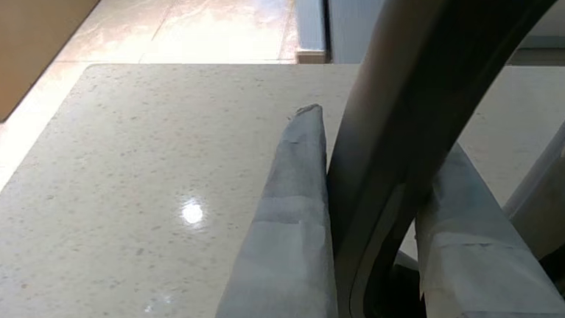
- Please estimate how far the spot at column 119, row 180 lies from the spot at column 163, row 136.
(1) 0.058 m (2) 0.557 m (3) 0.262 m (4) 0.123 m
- (1) 0.058 m
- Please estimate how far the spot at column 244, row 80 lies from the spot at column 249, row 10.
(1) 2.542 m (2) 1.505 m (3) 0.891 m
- (2) 1.505 m
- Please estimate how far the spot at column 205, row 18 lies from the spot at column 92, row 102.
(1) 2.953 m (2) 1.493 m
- (2) 1.493 m
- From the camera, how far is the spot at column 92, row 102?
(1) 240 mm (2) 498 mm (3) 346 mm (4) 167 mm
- (2) 498 mm
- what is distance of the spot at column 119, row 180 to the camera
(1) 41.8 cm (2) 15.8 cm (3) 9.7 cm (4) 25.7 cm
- (1) 41.8 cm
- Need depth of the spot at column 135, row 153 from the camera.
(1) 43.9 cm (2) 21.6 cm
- (1) 43.9 cm
